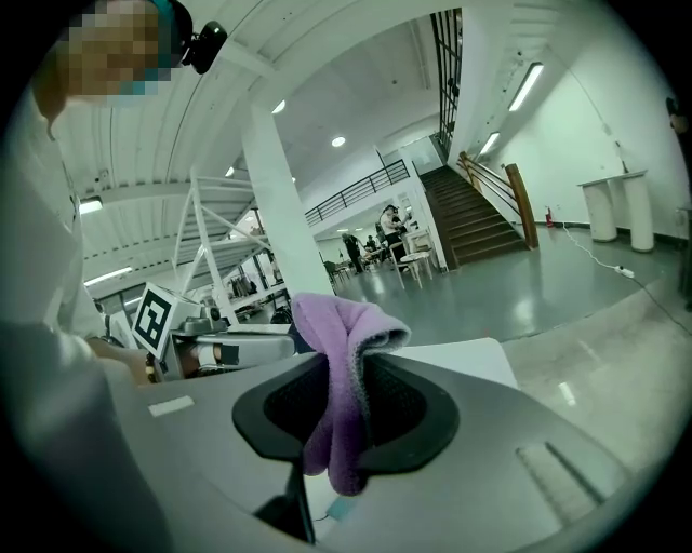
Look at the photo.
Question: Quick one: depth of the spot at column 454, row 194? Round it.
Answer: 3.5 metres

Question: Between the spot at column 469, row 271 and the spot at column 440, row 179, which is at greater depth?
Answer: the spot at column 440, row 179

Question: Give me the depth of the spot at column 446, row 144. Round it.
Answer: 4.3 metres

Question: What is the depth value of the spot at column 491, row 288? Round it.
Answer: 1.3 metres

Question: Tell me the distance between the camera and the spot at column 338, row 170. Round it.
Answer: 6.6 metres

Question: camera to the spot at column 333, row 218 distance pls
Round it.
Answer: 6.6 metres

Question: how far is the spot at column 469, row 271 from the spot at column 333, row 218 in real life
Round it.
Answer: 5.6 metres

